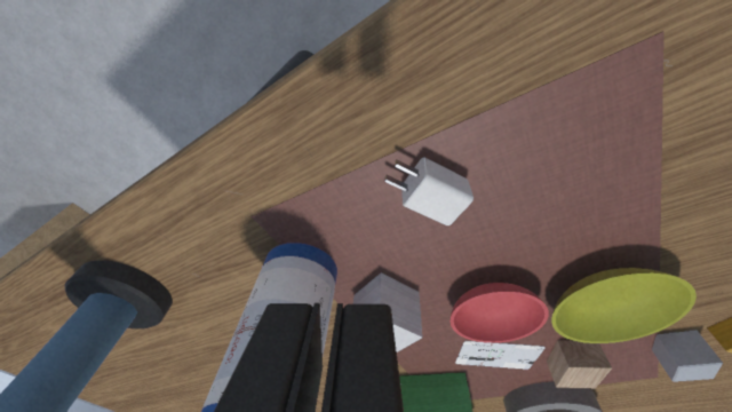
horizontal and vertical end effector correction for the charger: right: 5.1 centimetres, then up: 1.4 centimetres
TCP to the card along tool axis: 20.8 centimetres
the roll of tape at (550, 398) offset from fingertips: right: 23.2 centimetres, then down: 27.3 centimetres, then forward: 20.9 centimetres
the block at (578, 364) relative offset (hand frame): right: 21.8 centimetres, then down: 17.9 centimetres, then forward: 16.7 centimetres
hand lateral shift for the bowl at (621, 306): right: 23.6 centimetres
